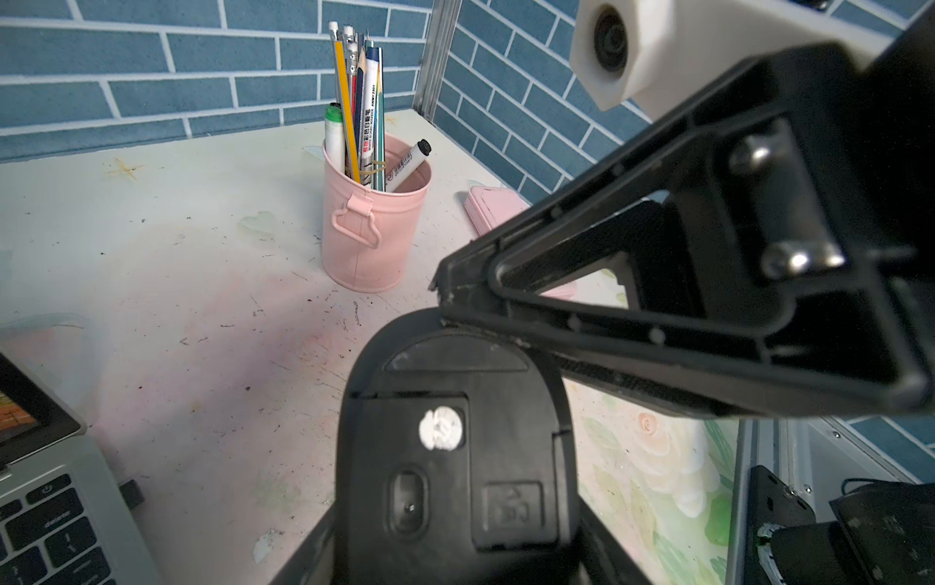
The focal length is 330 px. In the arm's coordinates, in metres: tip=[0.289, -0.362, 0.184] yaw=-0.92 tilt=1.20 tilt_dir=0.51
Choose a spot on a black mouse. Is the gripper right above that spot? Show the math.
Black mouse: at (455, 404)
Where the gripper would land: (370, 564)
Gap right in the picture ≈ -0.015 m, ignoring height (the point only appears right of the landing spot because of the viewpoint)
Gap up in the picture ≈ 0.007 m
Picture right, in the arm's axes = (cos(yaw), sin(yaw)) = (cos(-0.92), sin(-0.92)) = (0.606, -0.796)
Picture up, in the arm's axes = (-sin(yaw), cos(yaw)) = (0.796, 0.606)
Move = gap right · picture right + gap up · picture up = -0.015 · (0.606, -0.796) + 0.007 · (0.796, 0.606) = (-0.004, 0.016) m
Target = tip + move = (0.289, -0.362) + (-0.004, 0.016) = (0.285, -0.346) m
Distance to move = √((-0.004)² + 0.016²) = 0.016 m
Lined up (within 0.02 m)? 0.016 < 0.02, so yes
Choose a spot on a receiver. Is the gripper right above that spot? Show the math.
Receiver: at (130, 492)
Where the gripper would land: (370, 564)
Gap right in the picture ≈ -0.149 m
Gap up in the picture ≈ 0.029 m
Picture right, in the arm's axes = (cos(yaw), sin(yaw)) = (cos(-0.92), sin(-0.92)) = (0.606, -0.796)
Picture up, in the arm's axes = (-sin(yaw), cos(yaw)) = (0.796, 0.606)
Move = gap right · picture right + gap up · picture up = -0.149 · (0.606, -0.796) + 0.029 · (0.796, 0.606) = (-0.067, 0.136) m
Target = tip + move = (0.289, -0.362) + (-0.067, 0.136) = (0.222, -0.226) m
Distance to move = √((-0.067)² + 0.136²) = 0.152 m
Lined up (within 0.02 m)? 0.152 ≥ 0.02, so no
